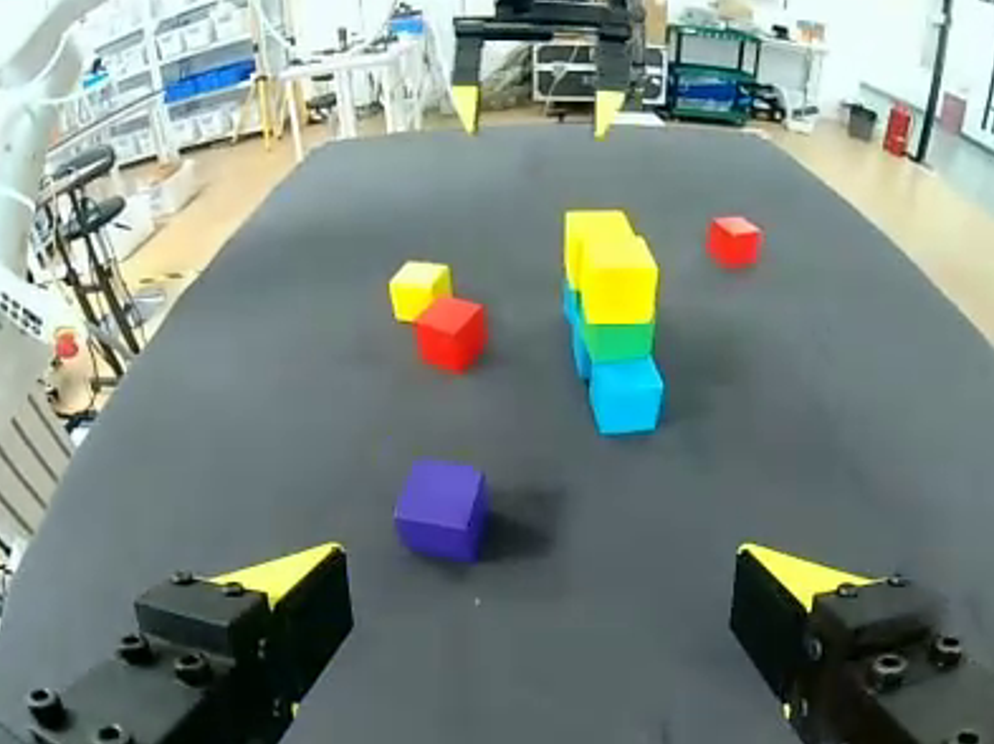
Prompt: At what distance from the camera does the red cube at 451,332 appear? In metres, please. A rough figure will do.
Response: roughly 0.29m

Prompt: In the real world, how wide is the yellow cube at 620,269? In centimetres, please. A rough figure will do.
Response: roughly 3cm

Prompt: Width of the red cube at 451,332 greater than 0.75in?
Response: yep

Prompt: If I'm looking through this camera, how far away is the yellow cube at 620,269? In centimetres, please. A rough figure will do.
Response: roughly 23cm

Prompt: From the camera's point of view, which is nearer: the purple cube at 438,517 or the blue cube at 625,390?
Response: the purple cube

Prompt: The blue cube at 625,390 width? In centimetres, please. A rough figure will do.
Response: roughly 4cm

